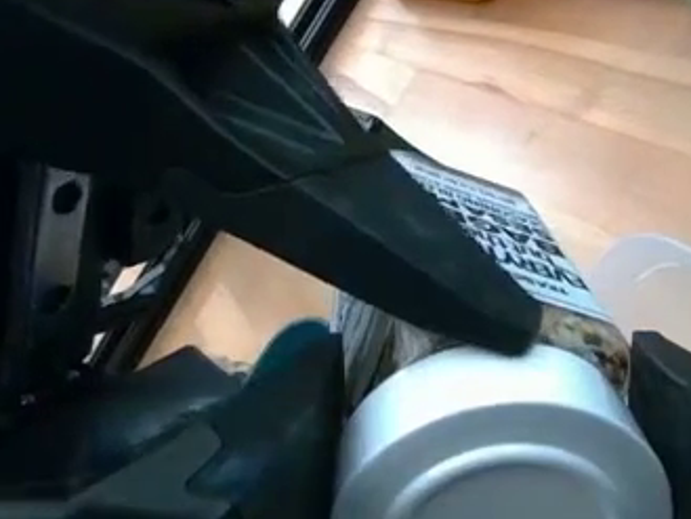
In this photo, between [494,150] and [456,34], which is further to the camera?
[456,34]

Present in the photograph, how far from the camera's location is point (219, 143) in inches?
3.69

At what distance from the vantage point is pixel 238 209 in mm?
96

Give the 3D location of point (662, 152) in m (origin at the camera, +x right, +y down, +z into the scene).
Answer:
(0.151, -0.051, 0.307)

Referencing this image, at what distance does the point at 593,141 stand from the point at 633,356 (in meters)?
0.271

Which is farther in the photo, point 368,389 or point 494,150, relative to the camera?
point 494,150

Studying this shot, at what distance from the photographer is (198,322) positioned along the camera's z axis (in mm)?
656

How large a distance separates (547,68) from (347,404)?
0.350 m

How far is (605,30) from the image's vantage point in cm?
36.8

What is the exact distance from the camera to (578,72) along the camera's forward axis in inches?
14.68

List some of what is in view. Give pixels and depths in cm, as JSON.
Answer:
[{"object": "silver lid", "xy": [492, 501], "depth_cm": 8.0}]

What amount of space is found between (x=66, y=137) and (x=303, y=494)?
0.060 meters

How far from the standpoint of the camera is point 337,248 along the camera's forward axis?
0.093 meters

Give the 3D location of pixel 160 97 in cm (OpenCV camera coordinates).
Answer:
(-2.4, -2.2, 9.4)

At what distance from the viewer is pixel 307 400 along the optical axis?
8.0cm

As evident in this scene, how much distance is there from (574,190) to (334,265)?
0.911 ft

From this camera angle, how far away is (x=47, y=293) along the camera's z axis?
0.129 metres

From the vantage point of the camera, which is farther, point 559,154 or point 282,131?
point 559,154
